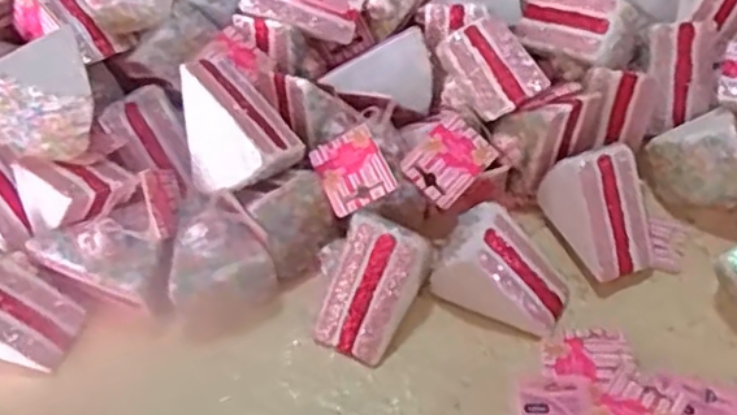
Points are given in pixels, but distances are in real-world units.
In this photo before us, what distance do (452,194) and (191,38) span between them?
0.778ft

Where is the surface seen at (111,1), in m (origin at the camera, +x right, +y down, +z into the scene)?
(-0.190, -0.151, 0.590)

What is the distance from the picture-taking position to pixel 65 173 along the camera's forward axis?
551 mm

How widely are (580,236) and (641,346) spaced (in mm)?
86

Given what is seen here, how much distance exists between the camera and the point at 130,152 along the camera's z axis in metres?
0.590

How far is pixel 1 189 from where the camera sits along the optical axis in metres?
0.583

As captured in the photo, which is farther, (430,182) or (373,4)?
(373,4)

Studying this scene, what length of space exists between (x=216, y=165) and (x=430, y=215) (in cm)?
16.4

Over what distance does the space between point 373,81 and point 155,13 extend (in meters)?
0.171

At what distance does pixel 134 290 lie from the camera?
1.767 feet

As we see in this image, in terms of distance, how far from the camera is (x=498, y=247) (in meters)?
0.526

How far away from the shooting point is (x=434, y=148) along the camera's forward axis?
1.855 ft

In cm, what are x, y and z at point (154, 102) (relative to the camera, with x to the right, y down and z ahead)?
(-16.3, -8.0, 60.8)

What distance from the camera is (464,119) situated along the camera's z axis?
1.922 feet

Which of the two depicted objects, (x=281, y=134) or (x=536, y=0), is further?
(x=536, y=0)

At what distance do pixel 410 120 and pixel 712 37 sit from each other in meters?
0.258

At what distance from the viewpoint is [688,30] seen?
0.609 m

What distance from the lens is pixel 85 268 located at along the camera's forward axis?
536 mm

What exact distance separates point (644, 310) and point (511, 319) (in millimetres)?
96

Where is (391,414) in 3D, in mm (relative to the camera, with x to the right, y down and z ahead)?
(15, 135, 522)
